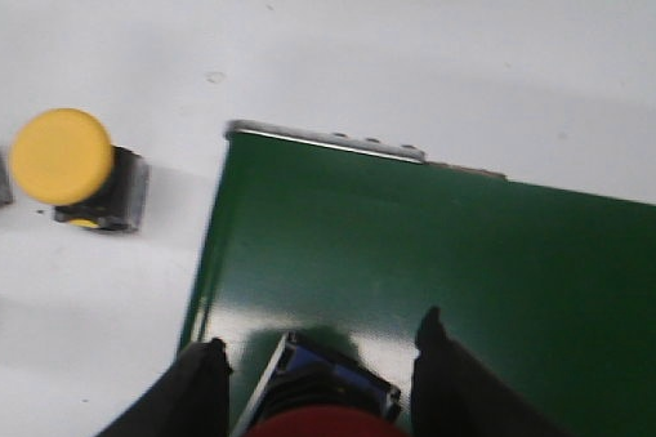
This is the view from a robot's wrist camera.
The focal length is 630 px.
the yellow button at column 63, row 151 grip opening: 3.8 cm
